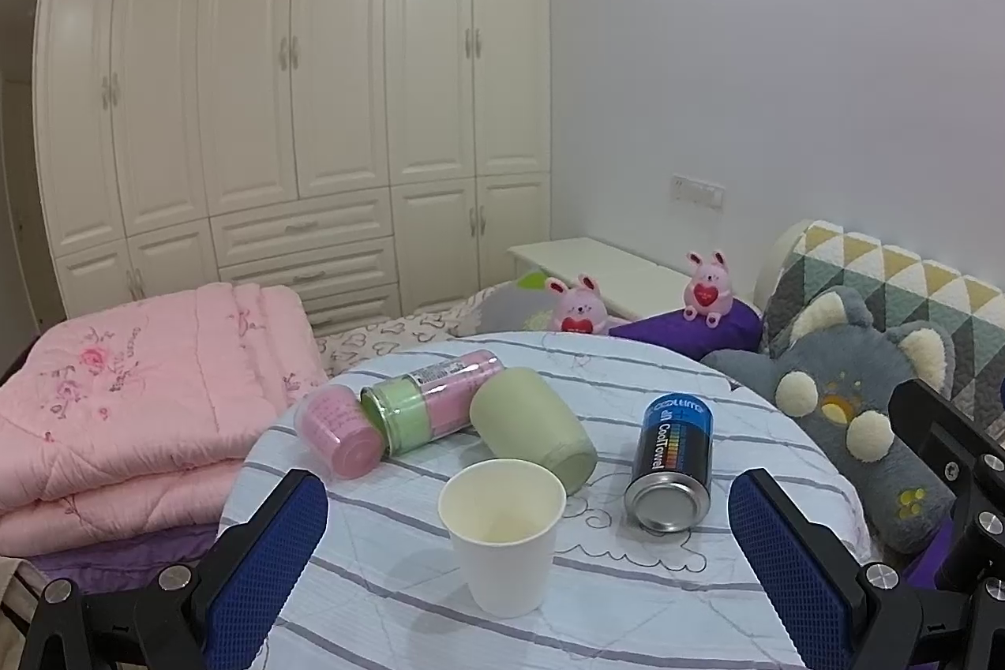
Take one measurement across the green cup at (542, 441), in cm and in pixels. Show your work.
Physical size ≈ 12.0 cm
Endpoints: (485, 383), (584, 485)
Size in the image = √((584 − 485)² + (485 − 383)²) = 142 px
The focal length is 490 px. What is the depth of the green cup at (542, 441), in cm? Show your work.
Depth = focal length × physical size / size in the image = 490 × 12.0 / 142 = 41.4 cm
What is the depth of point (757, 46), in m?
1.11
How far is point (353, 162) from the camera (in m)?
1.85
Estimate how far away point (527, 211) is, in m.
2.31
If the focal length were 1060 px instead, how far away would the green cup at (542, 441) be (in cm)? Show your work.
Depth = focal length × physical size / size in the image = 1060 × 12.0 / 142 = 89.6 cm
